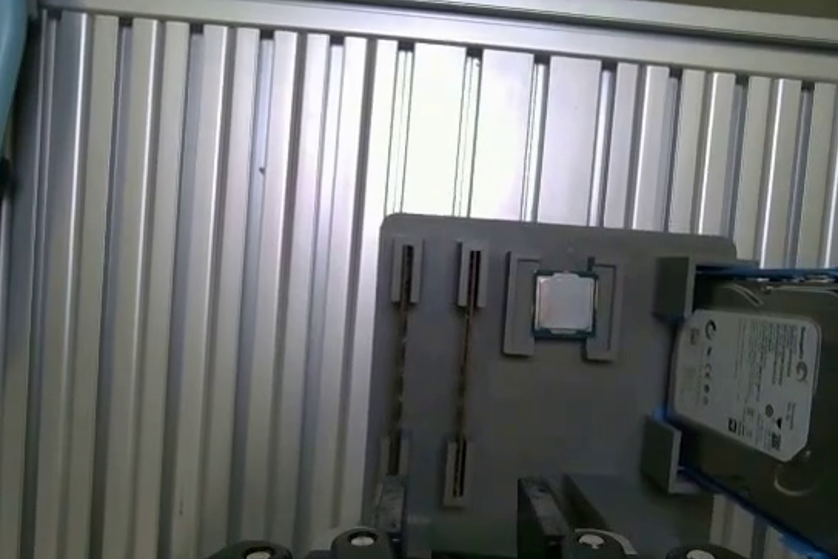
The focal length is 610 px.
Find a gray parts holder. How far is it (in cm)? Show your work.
Location: (482, 404)
Edges: (371, 382), (663, 401)
Span in the image = √((663 - 371)² + (401 - 382)²) = 293 px
Real span ≈ 16.9 cm
Depth = focal length · real span / span in the image = 610 · 16.9 / 293 = 35.2 cm
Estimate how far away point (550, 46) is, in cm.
34.6
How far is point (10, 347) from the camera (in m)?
0.34
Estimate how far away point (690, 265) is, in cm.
31.1
